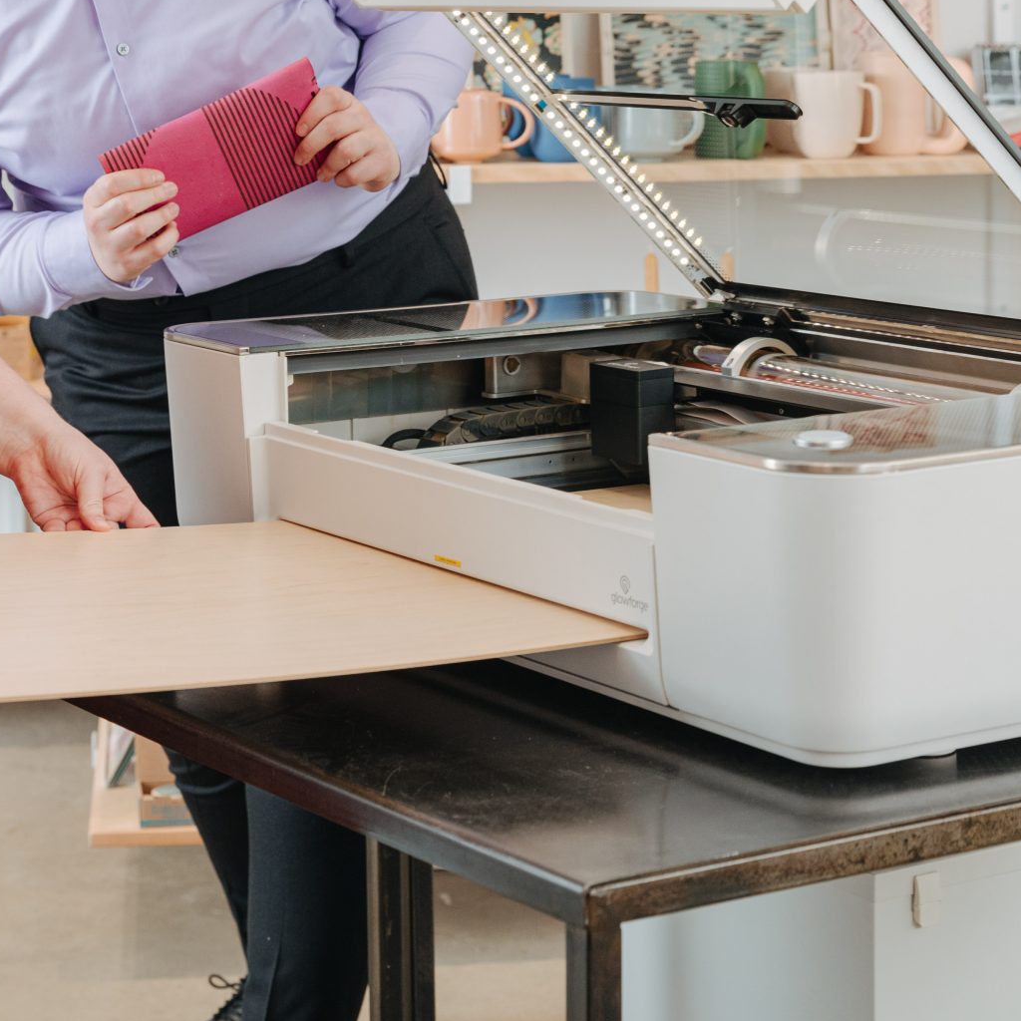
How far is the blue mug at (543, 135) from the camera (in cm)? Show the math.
Opposite edges: (502, 85), (593, 85)
True size: about 14.6 cm
Apparent size = 593 - 502 = 91 px
Focal length: about 2090 px
Distance = focal length * true size / apparent size = 2090 * 14.6 / 91 = 335.3 cm
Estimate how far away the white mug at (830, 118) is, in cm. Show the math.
Opposite edges: (767, 126), (881, 126)
True size: about 13.9 cm
Apparent size = 881 - 767 = 114 px
Distance = focal length * true size / apparent size = 2090 * 13.9 / 114 = 254.8 cm
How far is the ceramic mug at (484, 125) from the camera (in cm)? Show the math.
Opposite edges: (440, 125), (536, 125)
True size: about 15.0 cm
Apparent size = 536 - 440 = 96 px
Distance = focal length * true size / apparent size = 2090 * 15.0 / 96 = 326.6 cm
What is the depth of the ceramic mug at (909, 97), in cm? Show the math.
Opposite edges: (886, 48), (886, 156)
True size: about 14.6 cm
Apparent size = 156 - 48 = 108 px
Distance = focal length * true size / apparent size = 2090 * 14.6 / 108 = 282.5 cm
